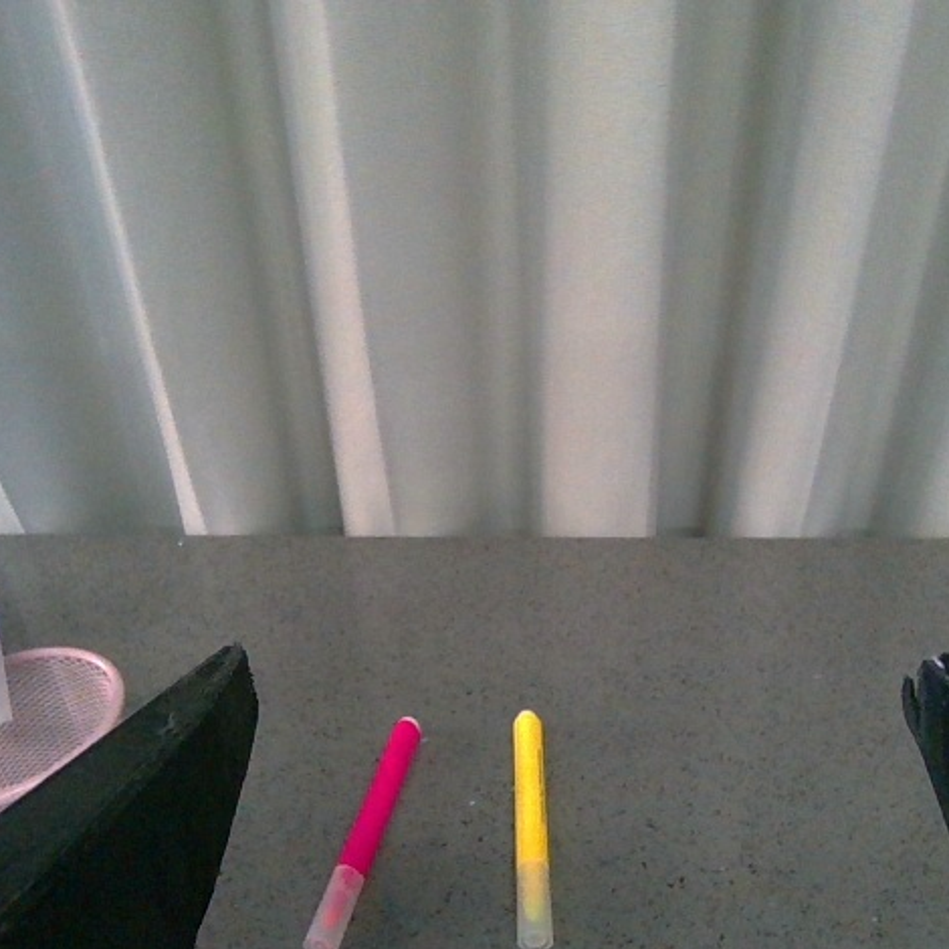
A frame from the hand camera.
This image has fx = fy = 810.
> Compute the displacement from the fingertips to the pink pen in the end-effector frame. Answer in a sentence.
The displacement from the fingertips to the pink pen in the end-effector frame is 8 centimeters to the left, 27 centimeters down and 17 centimeters forward.
